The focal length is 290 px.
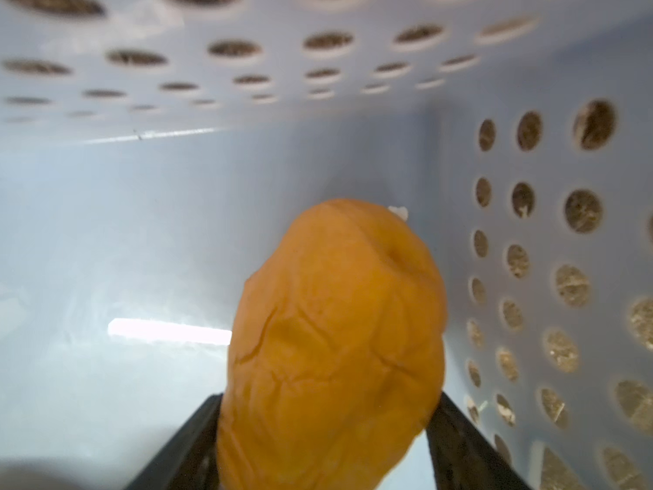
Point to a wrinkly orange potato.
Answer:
(339, 321)

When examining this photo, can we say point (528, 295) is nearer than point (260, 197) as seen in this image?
Yes

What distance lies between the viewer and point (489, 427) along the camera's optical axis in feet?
0.32

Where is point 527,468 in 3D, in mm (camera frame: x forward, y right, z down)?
(84, 58, 60)

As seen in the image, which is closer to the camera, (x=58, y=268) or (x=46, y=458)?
(x=58, y=268)

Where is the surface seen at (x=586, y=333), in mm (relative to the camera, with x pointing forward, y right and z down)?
(60, 54, 17)

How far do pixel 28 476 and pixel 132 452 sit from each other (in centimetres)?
4.4

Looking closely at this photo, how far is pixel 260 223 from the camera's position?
0.338 ft

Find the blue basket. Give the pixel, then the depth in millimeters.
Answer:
(90, 231), 98 millimeters

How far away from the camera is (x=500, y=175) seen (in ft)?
0.26

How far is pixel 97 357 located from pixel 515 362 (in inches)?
5.65

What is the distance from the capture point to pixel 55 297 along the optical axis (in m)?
0.10

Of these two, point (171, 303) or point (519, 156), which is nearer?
point (519, 156)

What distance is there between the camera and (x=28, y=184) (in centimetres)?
9.3

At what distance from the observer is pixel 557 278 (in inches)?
2.57

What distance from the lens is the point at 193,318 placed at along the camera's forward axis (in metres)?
0.11

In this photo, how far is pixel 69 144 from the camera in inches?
3.49

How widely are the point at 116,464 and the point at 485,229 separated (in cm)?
17.0

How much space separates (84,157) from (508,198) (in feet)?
0.41
